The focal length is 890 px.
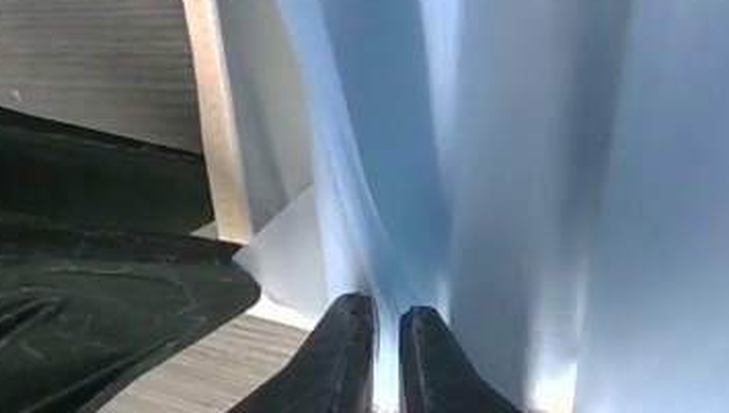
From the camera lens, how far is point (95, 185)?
17.7cm

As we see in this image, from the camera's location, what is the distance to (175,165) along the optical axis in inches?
7.33

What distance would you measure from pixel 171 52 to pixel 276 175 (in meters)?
0.032

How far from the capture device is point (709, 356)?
0.439ft

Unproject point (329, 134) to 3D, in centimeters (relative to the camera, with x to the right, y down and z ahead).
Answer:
(-0.5, -1.1, 14.1)

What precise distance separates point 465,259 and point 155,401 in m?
0.150

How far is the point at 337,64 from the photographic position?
13.4 cm

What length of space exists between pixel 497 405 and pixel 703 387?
2.32 inches

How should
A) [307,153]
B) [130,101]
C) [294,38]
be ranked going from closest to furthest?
[294,38] < [307,153] < [130,101]

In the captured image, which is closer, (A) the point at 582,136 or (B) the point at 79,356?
(A) the point at 582,136

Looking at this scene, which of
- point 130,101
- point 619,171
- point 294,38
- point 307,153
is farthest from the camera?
point 130,101

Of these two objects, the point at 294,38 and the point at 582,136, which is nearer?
the point at 582,136

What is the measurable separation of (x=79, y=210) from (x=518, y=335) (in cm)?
9.0

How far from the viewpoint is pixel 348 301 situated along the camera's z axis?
0.141 meters

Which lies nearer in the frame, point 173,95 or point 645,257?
point 645,257

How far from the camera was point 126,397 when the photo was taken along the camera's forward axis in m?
0.270

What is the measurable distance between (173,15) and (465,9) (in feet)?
0.236

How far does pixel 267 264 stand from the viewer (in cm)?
17.1

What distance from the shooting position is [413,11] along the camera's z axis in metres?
0.128

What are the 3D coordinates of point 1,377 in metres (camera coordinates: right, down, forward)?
(-0.062, 0.029, 0.154)

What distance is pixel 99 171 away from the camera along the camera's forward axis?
0.578 feet

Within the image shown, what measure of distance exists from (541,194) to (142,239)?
6.8cm

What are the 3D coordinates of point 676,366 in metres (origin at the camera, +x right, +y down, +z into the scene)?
(0.049, 0.025, 0.138)
